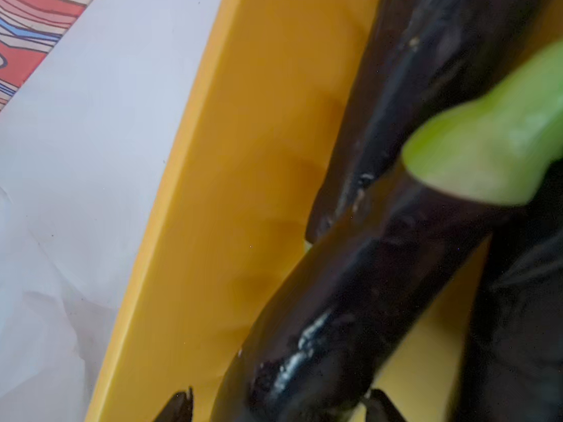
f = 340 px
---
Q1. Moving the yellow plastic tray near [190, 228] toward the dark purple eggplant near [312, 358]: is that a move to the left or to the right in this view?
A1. right

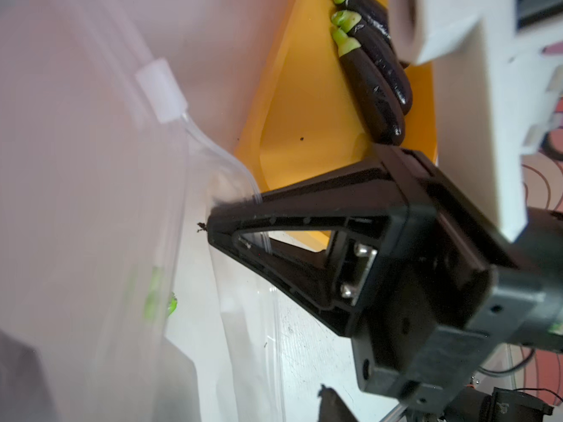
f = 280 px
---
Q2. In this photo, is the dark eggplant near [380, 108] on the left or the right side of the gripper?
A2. right

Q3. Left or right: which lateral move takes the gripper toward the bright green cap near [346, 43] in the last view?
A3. right

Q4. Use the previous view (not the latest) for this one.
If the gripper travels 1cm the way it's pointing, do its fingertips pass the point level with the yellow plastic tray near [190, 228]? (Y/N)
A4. N

